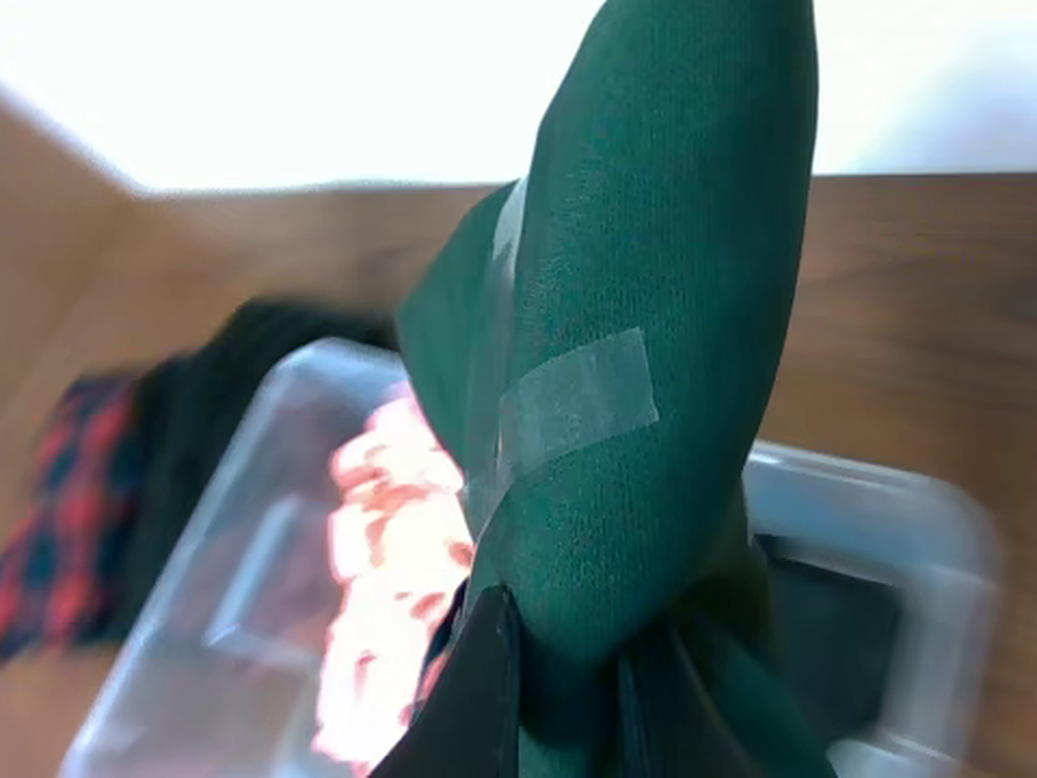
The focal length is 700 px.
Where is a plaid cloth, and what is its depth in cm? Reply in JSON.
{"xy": [46, 597], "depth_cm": 57.6}
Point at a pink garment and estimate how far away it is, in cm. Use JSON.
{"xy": [400, 547], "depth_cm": 42.7}
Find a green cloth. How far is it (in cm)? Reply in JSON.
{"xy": [670, 171], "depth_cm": 8.8}
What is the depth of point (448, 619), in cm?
40.9
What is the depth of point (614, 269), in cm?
8.8
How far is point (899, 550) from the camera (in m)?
0.348
